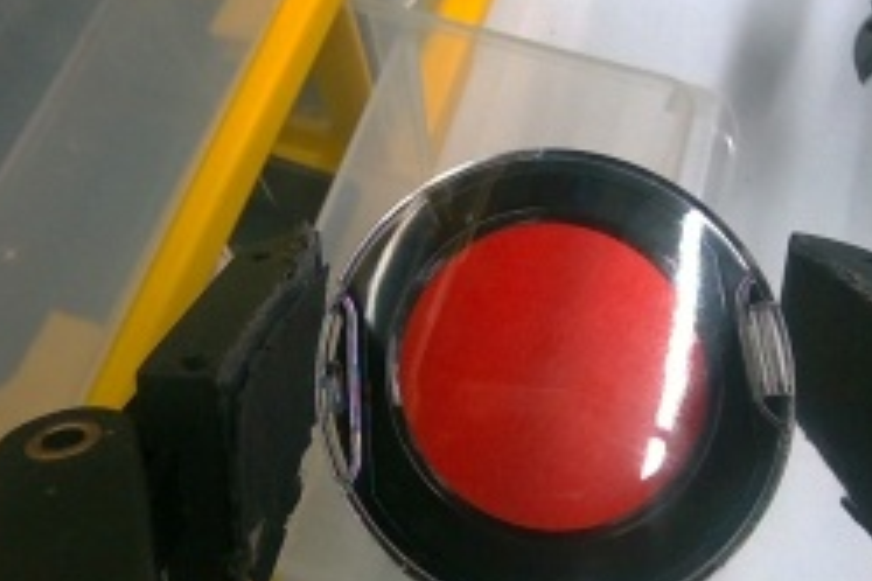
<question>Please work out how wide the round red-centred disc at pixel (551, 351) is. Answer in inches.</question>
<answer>1.3 inches</answer>
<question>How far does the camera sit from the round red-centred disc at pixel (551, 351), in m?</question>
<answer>0.084 meters</answer>
